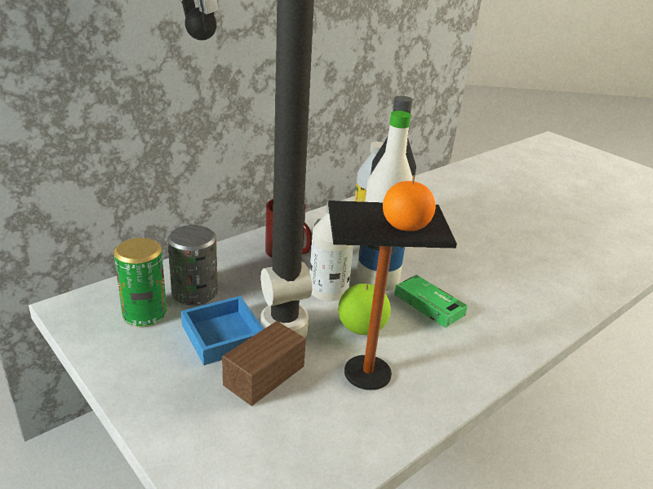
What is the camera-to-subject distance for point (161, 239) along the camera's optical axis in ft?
4.760

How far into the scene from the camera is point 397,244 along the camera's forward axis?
26.93 inches

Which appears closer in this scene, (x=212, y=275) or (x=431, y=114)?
(x=212, y=275)

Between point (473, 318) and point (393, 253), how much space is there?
0.544 ft

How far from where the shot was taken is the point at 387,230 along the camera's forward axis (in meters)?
0.701

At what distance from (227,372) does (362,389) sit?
18.5 centimetres

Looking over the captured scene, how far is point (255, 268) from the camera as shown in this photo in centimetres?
105.8

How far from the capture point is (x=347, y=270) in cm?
97.6

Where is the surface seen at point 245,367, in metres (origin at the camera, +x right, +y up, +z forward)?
(-0.104, -0.157, 0.768)

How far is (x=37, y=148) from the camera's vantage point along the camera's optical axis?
1163 mm

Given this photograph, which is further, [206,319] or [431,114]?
[431,114]

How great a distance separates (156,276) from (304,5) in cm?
43.3

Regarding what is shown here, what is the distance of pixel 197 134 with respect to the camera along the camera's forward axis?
4.558ft

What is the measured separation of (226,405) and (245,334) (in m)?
0.140

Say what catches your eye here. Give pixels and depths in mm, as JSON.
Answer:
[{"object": "bottle", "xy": [329, 262], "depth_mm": 953}, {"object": "can", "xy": [193, 264], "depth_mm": 912}, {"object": "ball", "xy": [197, 25], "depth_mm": 1069}]

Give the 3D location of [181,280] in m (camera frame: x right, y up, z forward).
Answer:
(-0.224, -0.056, 0.929)

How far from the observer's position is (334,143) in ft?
5.570

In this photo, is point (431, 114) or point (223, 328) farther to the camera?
point (431, 114)
